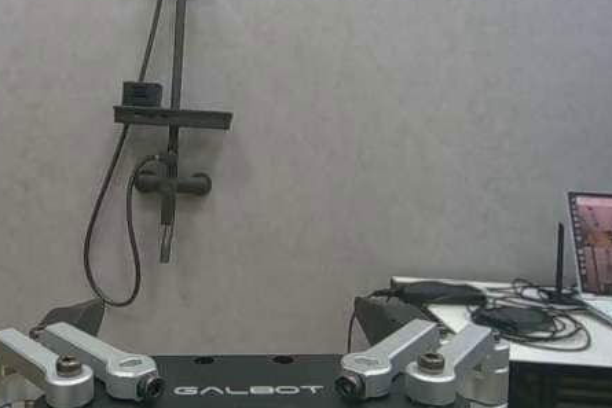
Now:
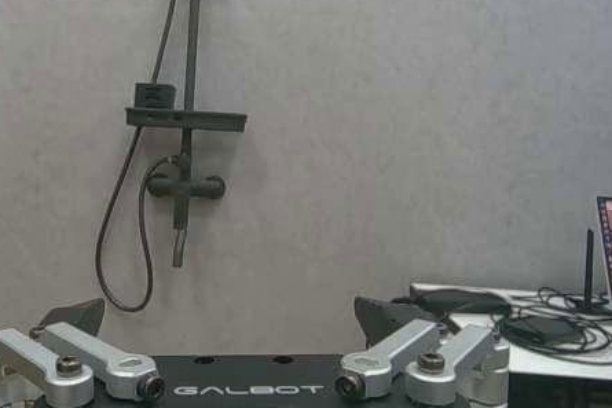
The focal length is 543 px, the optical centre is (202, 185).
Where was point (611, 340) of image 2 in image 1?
[579, 327]
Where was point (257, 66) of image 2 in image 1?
[243, 65]
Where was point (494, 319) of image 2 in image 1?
[470, 310]
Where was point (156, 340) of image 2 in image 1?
[143, 334]
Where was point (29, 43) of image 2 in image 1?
[17, 42]
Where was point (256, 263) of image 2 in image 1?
[242, 258]
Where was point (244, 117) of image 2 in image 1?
[229, 115]
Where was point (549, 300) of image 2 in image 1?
[523, 291]
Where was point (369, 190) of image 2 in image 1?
[351, 186]
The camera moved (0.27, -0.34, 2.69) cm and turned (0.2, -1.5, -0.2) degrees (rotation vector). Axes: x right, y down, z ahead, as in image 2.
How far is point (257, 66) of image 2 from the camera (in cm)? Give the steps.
Match in image 1: (243, 65)
Lens distortion: small
With the camera's turn undone = (243, 65) rotated by (-0.2, 1.5, 0.2) degrees = (258, 67)
Shift in x = 258 - 257 = 1 px, too small to triangulate
Depth by eye ≈ 132.8 cm
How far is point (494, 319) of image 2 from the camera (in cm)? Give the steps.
Match in image 1: (470, 310)
Lens distortion: small
With the camera's turn undone = (470, 310) rotated by (-0.2, 1.5, 0.2) degrees = (488, 315)
Shift in x = 488 - 494 = -6 px, too small to triangulate
Depth by eye ≈ 104.0 cm
